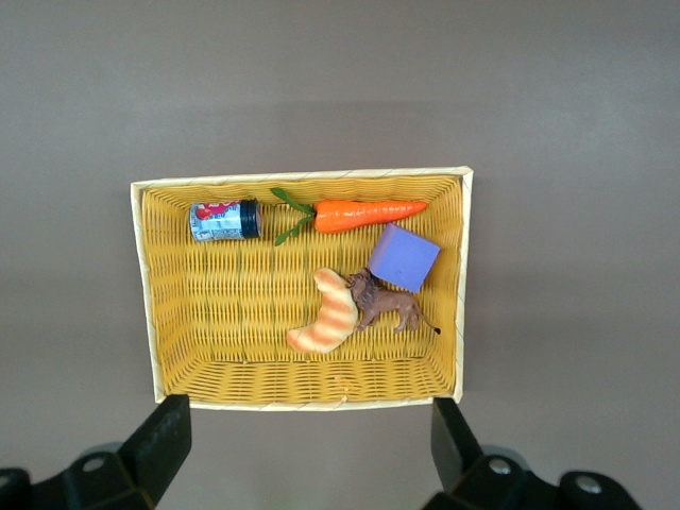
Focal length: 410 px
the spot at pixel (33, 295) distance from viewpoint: 55.3 cm
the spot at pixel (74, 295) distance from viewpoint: 55.3 cm
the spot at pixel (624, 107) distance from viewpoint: 51.3 cm
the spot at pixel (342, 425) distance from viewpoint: 58.5 cm
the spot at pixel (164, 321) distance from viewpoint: 51.3 cm
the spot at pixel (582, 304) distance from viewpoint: 55.5 cm
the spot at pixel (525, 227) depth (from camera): 53.8 cm
